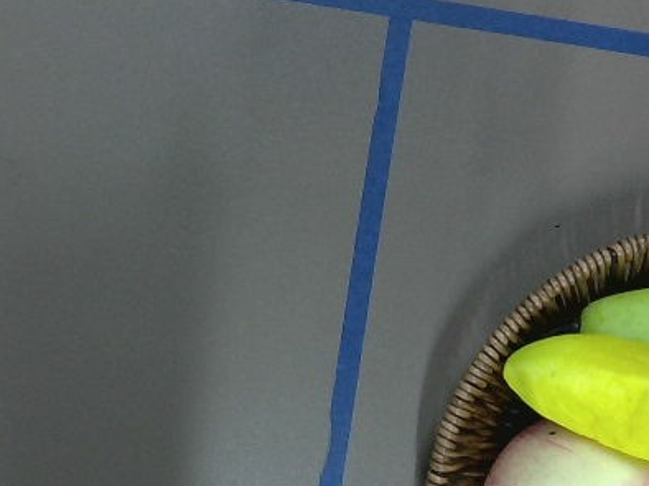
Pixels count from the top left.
Straight-line distance, the point at x=366, y=348 to the basket at x=455, y=453 in centimeters? Roughly is fine.
About 6 centimetres.
Depth of the basket at x=455, y=453 from the viewer in centimeters? Roughly is fine.
About 30 centimetres.
I'm checking: the point at x=9, y=104 further than 50 centimetres from the camera?
No.
Where along the depth axis is the point at x=366, y=348, counting from the camera in centimeters? Roughly is fine.
About 33 centimetres.
What's the as-the-crow-flies distance from the point at x=531, y=40 to the point at x=582, y=289 in centimeters? Roughly is fine.
About 11 centimetres.
what depth is the point at x=20, y=467 at
Give it in centimeters. Roughly is fine.
About 32 centimetres.
How far does the camera sit from the point at x=582, y=289 in centimeters? Roughly is fine.
About 30 centimetres.
